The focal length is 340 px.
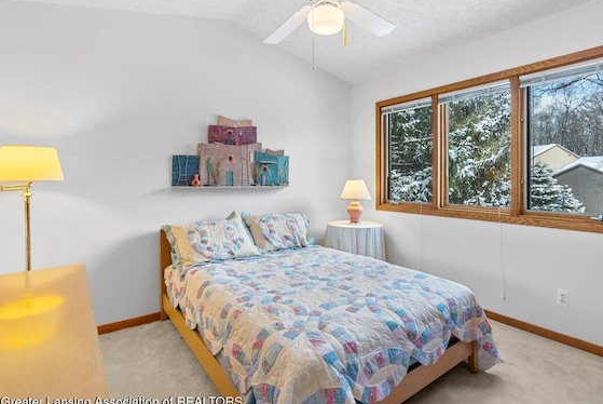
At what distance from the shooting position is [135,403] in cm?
201

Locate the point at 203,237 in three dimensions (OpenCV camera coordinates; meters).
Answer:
(-0.85, 0.30, 2.96)

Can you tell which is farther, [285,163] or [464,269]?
[285,163]

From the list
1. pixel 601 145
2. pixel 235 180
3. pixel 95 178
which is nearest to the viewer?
pixel 601 145

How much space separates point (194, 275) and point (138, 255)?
2.86ft

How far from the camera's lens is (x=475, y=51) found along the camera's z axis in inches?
120

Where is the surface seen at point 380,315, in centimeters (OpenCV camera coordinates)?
(41, 59, 177)

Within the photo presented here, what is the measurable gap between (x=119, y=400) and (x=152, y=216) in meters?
1.55

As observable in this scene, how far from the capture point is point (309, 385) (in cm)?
137

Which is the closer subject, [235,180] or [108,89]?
[108,89]

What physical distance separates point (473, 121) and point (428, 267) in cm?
154

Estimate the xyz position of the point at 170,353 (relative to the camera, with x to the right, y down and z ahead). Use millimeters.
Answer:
(-960, 1116, 2556)

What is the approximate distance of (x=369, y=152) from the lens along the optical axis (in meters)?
4.21

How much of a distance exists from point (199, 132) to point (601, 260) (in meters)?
3.47

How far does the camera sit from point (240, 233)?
3167 millimetres

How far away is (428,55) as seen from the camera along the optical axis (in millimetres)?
3412

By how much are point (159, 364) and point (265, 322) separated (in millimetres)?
1188

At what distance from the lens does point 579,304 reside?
247 centimetres

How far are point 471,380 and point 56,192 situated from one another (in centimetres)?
330

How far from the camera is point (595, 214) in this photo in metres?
2.45

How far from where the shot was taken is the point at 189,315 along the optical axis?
7.86 feet

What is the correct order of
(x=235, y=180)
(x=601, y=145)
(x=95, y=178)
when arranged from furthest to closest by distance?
(x=235, y=180)
(x=95, y=178)
(x=601, y=145)

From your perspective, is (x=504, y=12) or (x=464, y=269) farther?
(x=464, y=269)
